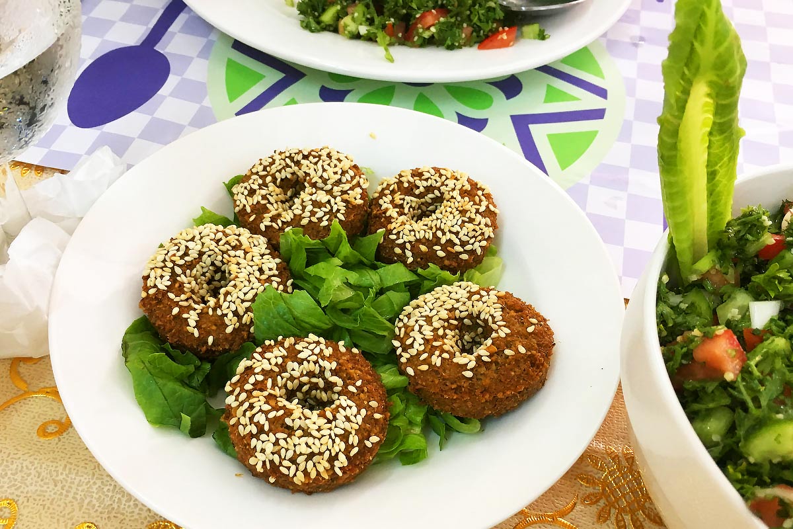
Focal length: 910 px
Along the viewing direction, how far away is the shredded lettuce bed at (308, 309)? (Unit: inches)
about 15 in
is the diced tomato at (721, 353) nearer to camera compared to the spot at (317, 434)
yep
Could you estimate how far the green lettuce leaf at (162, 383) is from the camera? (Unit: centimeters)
about 35 cm
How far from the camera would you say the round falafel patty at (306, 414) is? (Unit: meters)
about 0.35 m
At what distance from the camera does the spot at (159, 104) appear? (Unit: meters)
about 0.51 m
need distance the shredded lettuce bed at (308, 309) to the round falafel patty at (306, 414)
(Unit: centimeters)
about 5 cm
